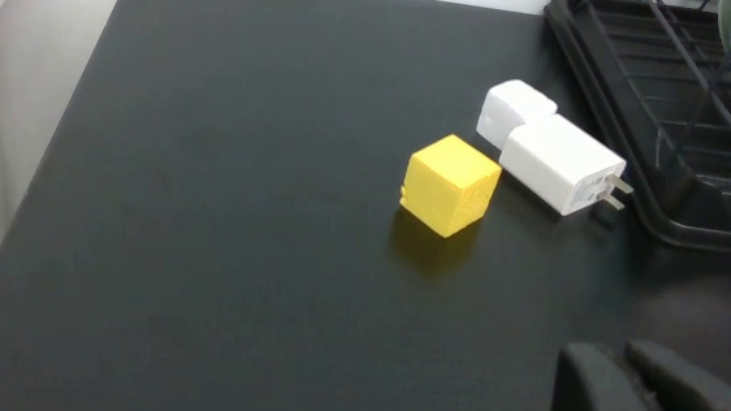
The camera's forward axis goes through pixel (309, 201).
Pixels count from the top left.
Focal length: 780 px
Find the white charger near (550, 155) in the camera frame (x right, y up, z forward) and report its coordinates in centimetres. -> 14.2, 2.8, 46.6
